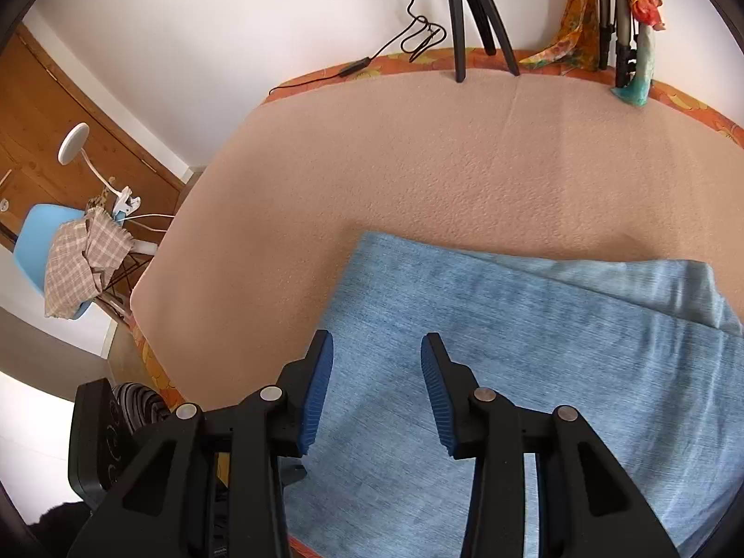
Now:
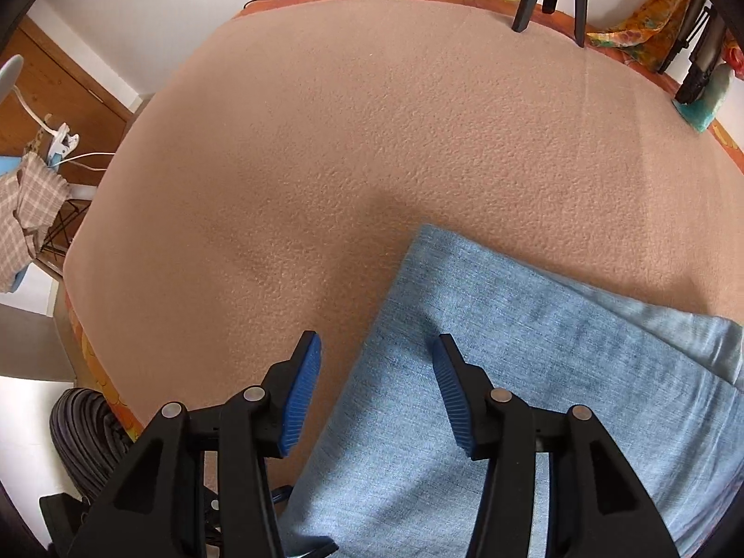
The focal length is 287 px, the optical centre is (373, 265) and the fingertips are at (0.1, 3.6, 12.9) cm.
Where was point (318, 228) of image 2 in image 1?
[311, 247]
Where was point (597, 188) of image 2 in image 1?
[508, 185]
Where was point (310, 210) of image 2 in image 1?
[307, 239]
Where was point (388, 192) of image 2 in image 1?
[352, 219]
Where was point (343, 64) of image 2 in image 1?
[333, 137]
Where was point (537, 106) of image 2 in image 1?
[462, 139]
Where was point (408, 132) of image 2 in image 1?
[368, 179]
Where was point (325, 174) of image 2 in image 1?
[317, 214]
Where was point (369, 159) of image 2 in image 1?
[343, 201]
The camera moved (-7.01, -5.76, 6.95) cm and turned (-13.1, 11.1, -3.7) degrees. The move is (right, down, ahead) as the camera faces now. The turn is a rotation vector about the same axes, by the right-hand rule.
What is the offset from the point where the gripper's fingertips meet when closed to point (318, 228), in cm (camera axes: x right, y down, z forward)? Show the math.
Same point in image 1: (311, 247)
Lens distortion: small
With the camera's turn undone = (311, 247) rotated by (13.1, -11.1, 3.7) degrees = (249, 169)
Parallax in x = 249 - 318 = -69 px
Pixels from centre = 249 - 373 = -124 px
Depth = (focal length · move right - pixels from centre · move ahead) / parallax = (287 · (-7.01) - (-124) · 6.95) / (-69) = (-2011.87 - (-861.8)) / (-69) = -1150.07 / (-69) = 16.7 cm
Right of the camera = (x - centre x) · depth / focal length = (318 - 373) · 16.7 / 287 = -3.2 cm
Down from the camera = (y - centre y) · depth / focal length = (228 - 265) · 16.7 / 287 = -2.2 cm
Offset = (right, down, depth) - fingertips = (-3.2, -2.2, 16.7) - (0.1, 3.6, 12.9) = (-3.3, -5.8, 3.8) cm
Between the fingers? no
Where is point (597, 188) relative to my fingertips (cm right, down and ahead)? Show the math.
Same point in image 1: (508, 185)
Lens distortion: too large to triangulate
Depth by eye ≈ 13.8 cm
Right of the camera ≈ 14.6 cm
Down from the camera ≈ -5.0 cm
Offset = (right, down, depth) - fingertips = (14.6, -5.0, 13.8) - (0.1, 3.6, 12.9) = (14.5, -8.6, 0.9) cm
Between the fingers? no
